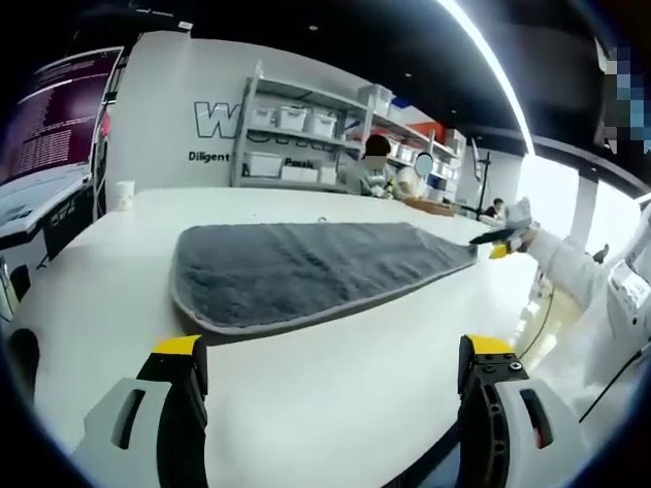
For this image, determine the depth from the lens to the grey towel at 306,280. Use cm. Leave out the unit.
27.9
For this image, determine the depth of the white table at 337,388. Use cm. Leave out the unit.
13.9
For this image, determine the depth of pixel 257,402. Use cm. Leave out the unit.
11.5
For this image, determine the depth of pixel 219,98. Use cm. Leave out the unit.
197.9
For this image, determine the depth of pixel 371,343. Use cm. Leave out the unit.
19.1
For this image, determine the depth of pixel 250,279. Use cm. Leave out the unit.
25.6
